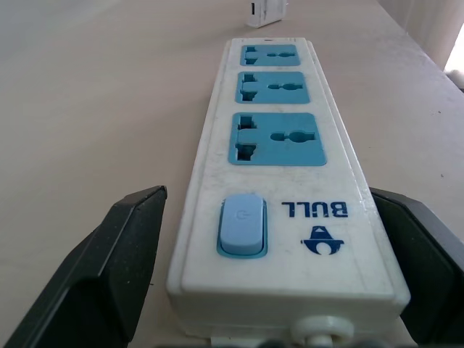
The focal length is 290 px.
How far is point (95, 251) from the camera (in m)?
0.062
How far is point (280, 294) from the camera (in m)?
0.065
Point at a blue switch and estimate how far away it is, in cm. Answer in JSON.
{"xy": [241, 223], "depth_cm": 7.4}
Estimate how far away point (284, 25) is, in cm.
30.3
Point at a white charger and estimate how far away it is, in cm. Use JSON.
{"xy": [264, 11], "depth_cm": 29.0}
